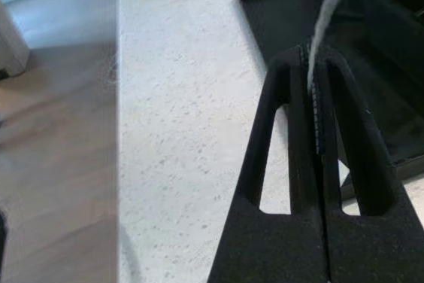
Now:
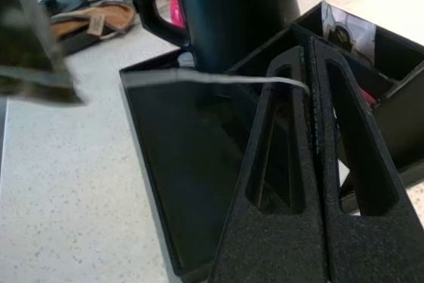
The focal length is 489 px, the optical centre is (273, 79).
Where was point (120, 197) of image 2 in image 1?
[243, 112]
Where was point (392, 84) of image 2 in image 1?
out of view
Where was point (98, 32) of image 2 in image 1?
out of view
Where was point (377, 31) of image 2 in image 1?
out of view
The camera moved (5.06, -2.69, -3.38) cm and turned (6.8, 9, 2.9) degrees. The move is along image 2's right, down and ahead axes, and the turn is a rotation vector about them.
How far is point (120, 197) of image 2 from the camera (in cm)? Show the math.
Same point in image 1: (243, 112)
Lens distortion: small
With the camera's turn undone = (243, 112) rotated by (-6.8, -9, -2.9) degrees = (167, 176)
Parallax in x = 167 - 120 = 47 px
Pixels from centre = 167 - 273 = -106 px
Depth = (focal length * move right - pixels from centre * move ahead) / parallax = (489 * 5.06 - (-106) * (-3.38)) / 47 = (2474.34 - 358.28) / 47 = 2116.06 / 47 = 45.0 cm
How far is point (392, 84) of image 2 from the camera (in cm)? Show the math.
Same point in image 1: out of view, so can't triangulate
Depth by eye ≈ 35.8 cm
